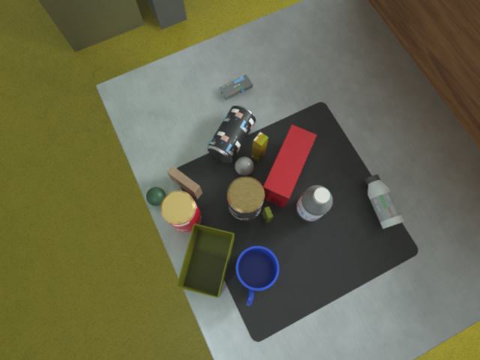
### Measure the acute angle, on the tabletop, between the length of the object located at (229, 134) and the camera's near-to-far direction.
Approximately 28 degrees

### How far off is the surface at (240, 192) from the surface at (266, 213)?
Approximately 0.079 m

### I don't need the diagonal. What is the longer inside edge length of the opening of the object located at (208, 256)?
Approximately 0.122 m

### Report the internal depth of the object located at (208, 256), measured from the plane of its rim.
Approximately 0.071 m

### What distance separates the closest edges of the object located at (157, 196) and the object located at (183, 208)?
Approximately 0.027 m

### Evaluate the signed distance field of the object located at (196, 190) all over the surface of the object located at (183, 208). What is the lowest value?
Approximately 0.016 m

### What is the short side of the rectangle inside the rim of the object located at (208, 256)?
Approximately 0.079 m

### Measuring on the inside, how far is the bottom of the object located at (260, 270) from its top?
Approximately 0.079 m

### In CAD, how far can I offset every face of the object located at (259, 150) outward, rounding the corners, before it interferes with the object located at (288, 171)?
Approximately 0.033 m

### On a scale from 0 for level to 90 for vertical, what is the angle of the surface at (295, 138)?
Approximately 0 degrees

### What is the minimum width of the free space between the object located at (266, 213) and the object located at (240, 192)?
Approximately 0.005 m

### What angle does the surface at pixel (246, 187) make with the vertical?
Approximately 90 degrees

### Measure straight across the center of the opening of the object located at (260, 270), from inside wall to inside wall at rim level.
Approximately 0.075 m

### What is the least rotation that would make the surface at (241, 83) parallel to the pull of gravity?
Approximately 90 degrees

